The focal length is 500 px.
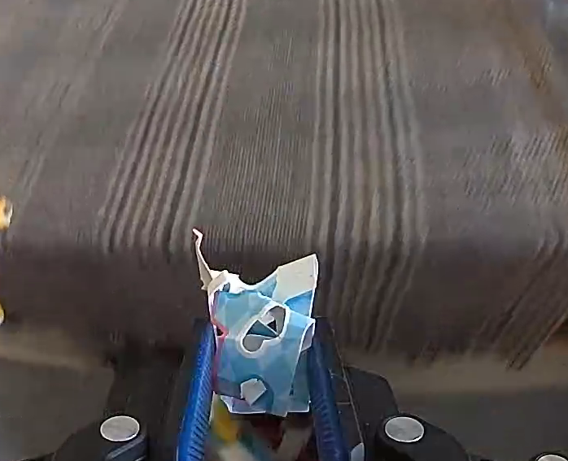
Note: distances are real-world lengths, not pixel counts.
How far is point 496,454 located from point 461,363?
12.2 cm

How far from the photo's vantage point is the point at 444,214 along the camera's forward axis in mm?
250

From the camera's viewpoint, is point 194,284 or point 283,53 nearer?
point 194,284

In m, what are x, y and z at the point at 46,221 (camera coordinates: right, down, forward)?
(-0.146, -0.005, 0.286)

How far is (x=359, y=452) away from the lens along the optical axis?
73 mm

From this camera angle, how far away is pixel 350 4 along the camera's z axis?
36.6cm

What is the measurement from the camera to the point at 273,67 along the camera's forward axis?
0.333 meters

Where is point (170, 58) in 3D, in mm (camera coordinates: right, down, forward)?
(-85, -131, 359)

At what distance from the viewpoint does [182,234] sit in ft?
0.875

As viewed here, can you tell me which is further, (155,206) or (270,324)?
(155,206)

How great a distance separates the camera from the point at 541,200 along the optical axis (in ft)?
0.806

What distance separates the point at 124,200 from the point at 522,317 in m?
0.253

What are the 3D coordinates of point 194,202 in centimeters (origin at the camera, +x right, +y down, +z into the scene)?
(-5.0, -1.5, 27.8)

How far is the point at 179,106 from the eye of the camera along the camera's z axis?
1.065ft

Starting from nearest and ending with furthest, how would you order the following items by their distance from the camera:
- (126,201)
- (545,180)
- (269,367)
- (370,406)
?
(370,406)
(269,367)
(545,180)
(126,201)

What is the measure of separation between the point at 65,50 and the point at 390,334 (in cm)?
35.5

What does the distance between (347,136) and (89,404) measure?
20.30 inches

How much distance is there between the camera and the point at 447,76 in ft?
1.004

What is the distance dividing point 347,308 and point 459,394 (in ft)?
1.124

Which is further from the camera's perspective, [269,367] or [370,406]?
[269,367]

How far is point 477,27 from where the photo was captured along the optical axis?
333 mm

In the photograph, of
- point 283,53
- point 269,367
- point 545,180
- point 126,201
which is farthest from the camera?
point 283,53

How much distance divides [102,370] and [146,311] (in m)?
0.344
